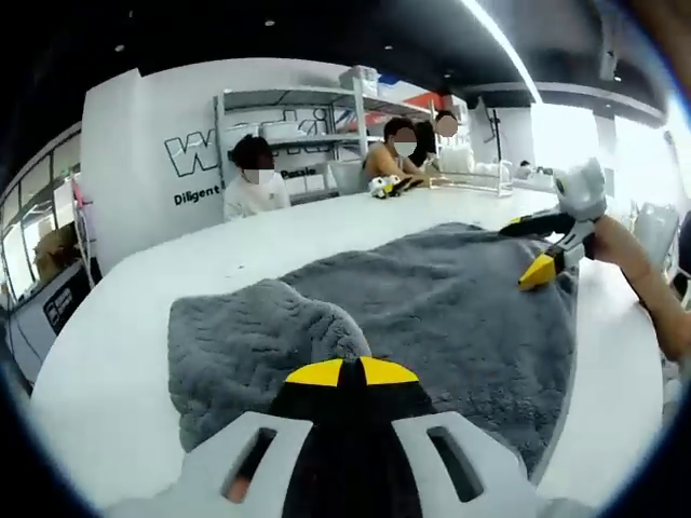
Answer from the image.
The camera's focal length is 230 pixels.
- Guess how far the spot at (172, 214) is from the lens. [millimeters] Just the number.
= 1864
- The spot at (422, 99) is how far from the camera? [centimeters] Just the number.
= 376
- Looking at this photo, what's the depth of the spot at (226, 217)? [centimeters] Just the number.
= 117
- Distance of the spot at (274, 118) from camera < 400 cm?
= Yes.
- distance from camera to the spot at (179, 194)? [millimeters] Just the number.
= 1872
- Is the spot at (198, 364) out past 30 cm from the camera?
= No.
